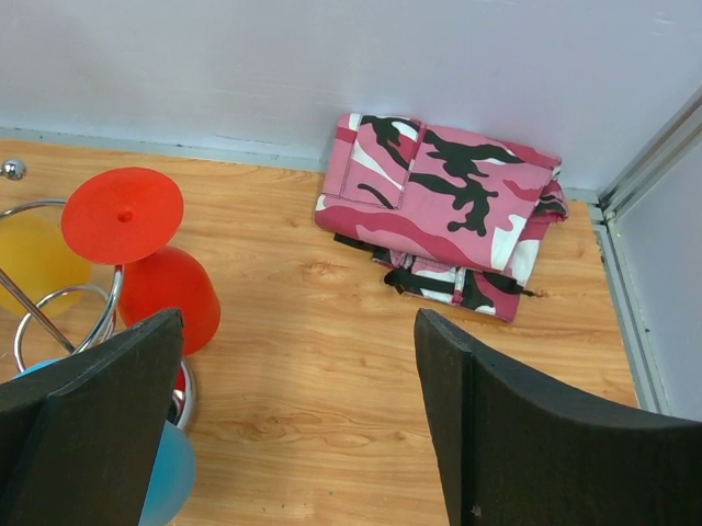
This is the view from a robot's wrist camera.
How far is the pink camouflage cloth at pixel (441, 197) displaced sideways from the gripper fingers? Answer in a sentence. Measured left/right from the fingertips, the pink camouflage cloth at pixel (441, 197) sits 147 mm right.
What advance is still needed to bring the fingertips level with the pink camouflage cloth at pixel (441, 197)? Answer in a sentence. The approach-axis offset between the TCP and the pink camouflage cloth at pixel (441, 197) is 319 mm.
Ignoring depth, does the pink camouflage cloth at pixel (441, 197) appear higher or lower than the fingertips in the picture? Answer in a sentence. The pink camouflage cloth at pixel (441, 197) is higher in the picture.
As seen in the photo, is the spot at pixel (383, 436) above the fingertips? No.
